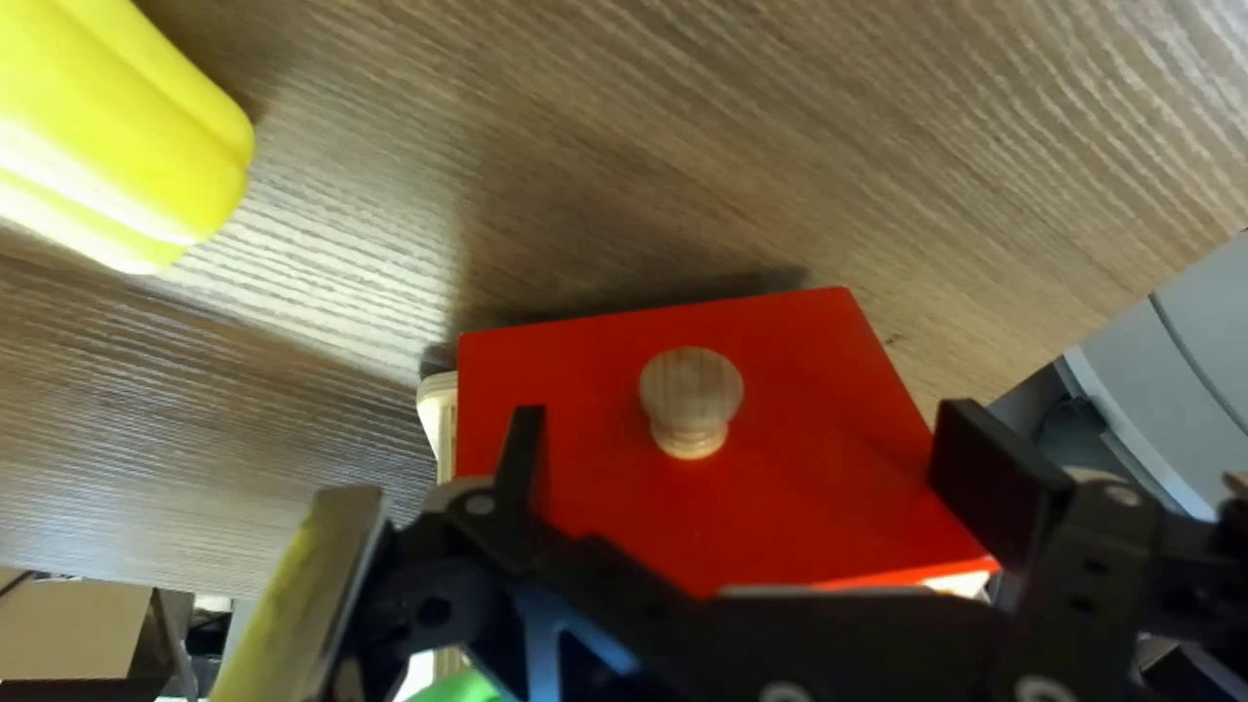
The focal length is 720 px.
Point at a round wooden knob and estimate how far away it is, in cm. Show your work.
Position in the image: (689, 401)
Edge pixels: (691, 346), (691, 459)
Size in pixels = 459 − 346 = 113 px
Real size ≈ 2.7 cm
Distance = focal length × real size / size in pixels = 720 × 2.7 / 113 = 17.2 cm
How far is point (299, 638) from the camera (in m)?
0.085
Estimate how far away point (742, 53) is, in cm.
17.5
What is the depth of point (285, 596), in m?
0.092
